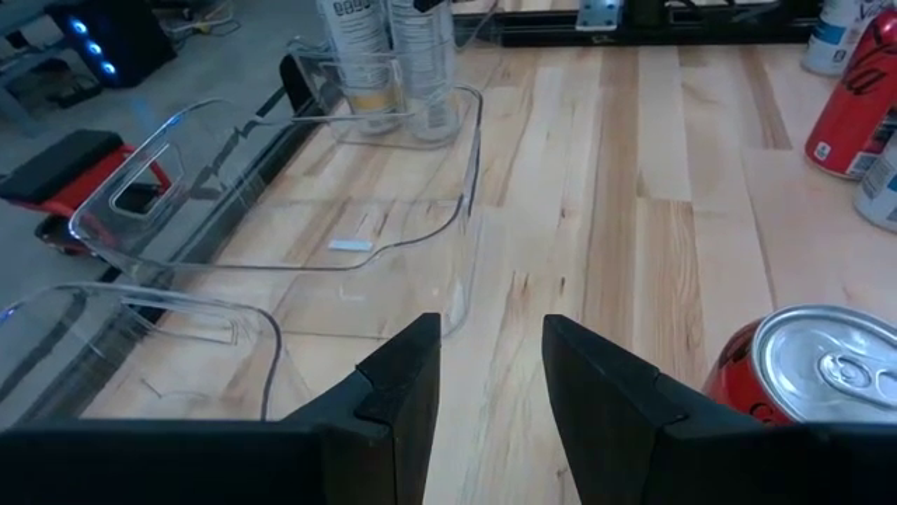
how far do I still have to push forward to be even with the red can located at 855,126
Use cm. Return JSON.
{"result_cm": 25.4}

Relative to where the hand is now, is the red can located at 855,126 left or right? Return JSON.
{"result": "right"}

